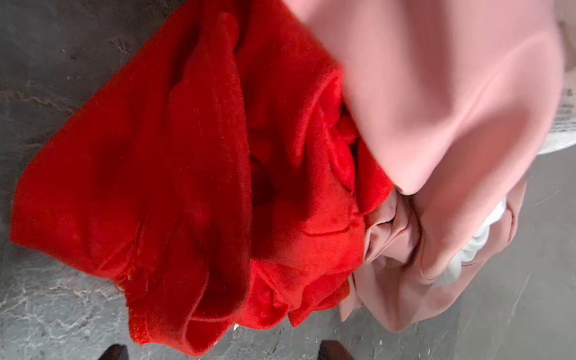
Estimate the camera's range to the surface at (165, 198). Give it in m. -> Roughly 0.097 meters.
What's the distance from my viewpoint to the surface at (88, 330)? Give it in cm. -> Somewhere near 11.1 centimeters.
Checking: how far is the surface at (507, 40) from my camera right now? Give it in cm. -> It's roughly 9.1 centimeters from the lens.
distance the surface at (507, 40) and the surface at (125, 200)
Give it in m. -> My estimate is 0.110 meters.
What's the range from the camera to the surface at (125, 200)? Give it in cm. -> 9.4 centimeters or so.
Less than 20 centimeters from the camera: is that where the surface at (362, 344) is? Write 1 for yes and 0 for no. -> 0
